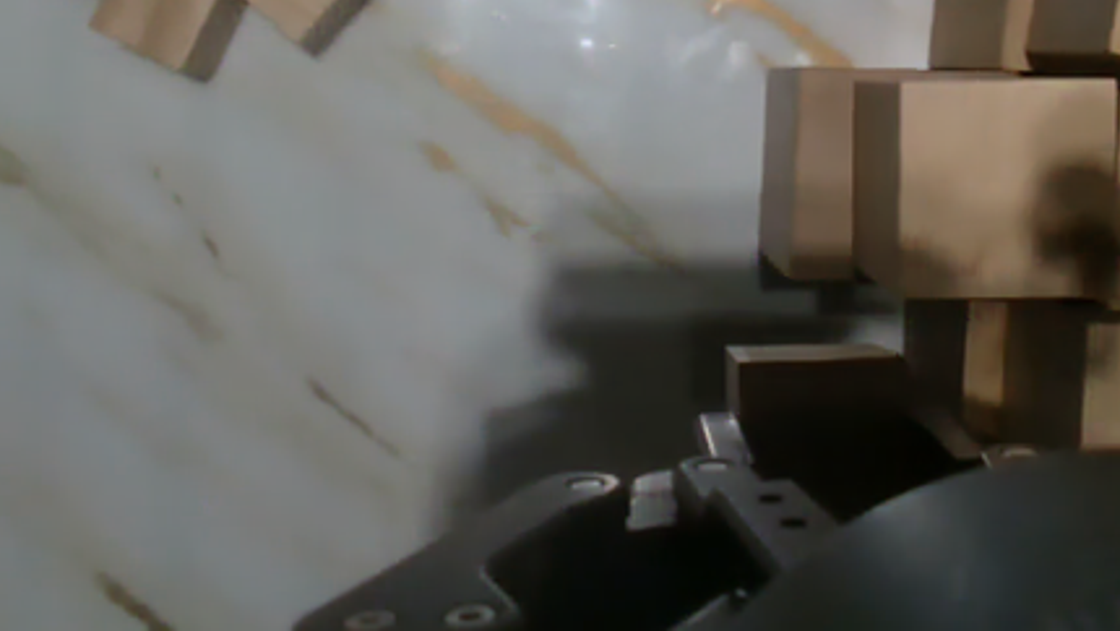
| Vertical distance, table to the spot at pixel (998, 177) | 110 millimetres |
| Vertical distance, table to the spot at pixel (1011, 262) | 110 millimetres |
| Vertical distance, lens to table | 373 millimetres |
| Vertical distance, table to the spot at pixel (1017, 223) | 110 millimetres |
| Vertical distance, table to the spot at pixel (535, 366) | 0 millimetres |
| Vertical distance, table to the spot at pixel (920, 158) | 109 millimetres |
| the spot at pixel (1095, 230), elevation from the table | 110 millimetres |
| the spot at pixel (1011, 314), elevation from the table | 63 millimetres |
